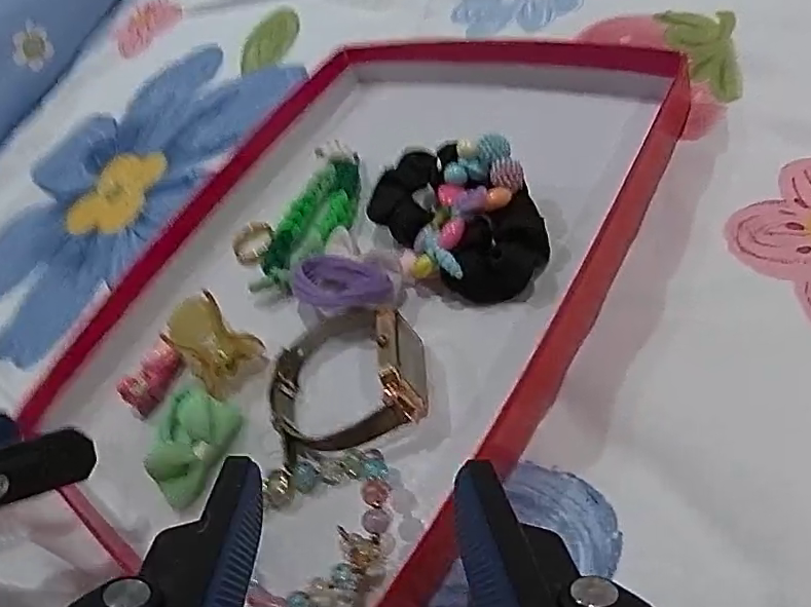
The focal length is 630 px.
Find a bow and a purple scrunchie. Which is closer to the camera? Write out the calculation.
Bow: at (196, 424), depth ≈ 23.8 cm
Purple scrunchie: at (323, 280), depth ≈ 26.2 cm
Depths: 23.8 < 26.2
Closer: bow
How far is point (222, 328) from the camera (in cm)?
25.2
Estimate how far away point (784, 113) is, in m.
0.217
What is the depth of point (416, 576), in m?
0.158
